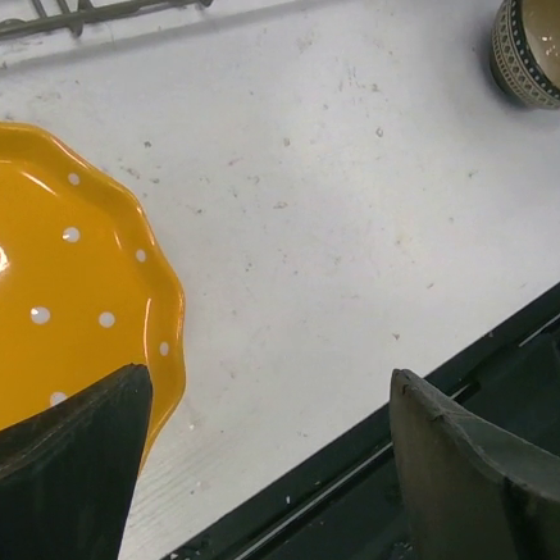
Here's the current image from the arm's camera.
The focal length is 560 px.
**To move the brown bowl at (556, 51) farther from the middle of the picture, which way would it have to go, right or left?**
right

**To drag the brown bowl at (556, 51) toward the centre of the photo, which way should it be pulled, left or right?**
left

